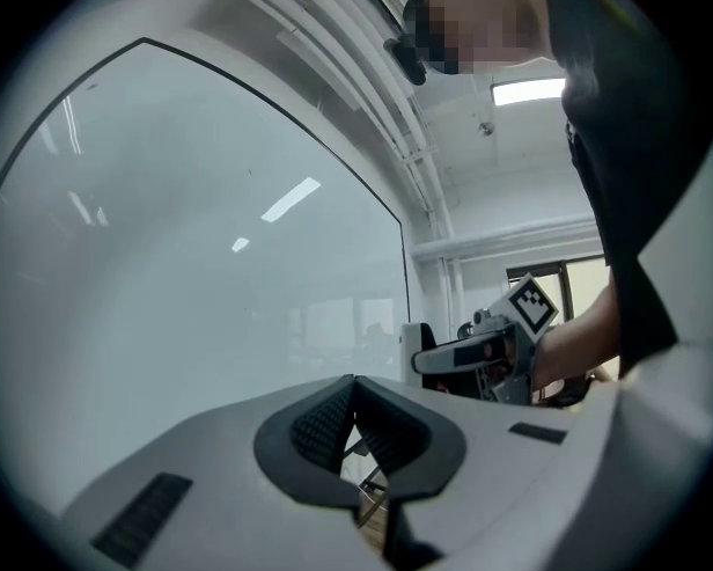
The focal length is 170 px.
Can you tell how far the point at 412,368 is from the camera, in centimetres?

18.3

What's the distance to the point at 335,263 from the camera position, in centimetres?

44.6

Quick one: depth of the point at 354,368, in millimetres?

445

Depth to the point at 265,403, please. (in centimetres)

6.6

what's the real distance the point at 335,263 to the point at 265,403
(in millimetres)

397

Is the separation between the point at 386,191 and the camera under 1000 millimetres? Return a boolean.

false

